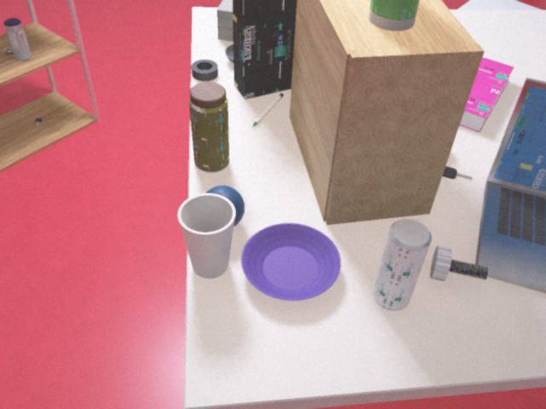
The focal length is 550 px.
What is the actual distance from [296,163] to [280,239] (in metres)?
0.189

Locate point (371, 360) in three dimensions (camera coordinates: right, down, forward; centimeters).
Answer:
(12.5, 19.8, 69.9)

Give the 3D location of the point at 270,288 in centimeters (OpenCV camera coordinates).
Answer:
(-0.4, 11.5, 75.9)

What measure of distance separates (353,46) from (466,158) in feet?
1.375

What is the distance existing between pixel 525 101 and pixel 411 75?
25.7cm

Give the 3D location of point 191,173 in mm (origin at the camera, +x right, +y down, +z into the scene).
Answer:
(-136, -52, 936)

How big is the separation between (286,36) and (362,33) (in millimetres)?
361

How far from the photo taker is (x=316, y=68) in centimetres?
81.2

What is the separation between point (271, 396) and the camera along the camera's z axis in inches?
26.05

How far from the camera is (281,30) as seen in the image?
1.020 m

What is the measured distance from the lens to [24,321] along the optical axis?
5.189ft

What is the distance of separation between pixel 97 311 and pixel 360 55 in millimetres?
1229

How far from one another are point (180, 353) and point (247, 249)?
0.833 meters

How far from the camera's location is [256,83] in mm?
1076

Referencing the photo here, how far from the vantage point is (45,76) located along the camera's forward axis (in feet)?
8.024

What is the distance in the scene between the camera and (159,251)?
1774mm

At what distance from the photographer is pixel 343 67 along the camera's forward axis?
26.84 inches

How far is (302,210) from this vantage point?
0.882 metres
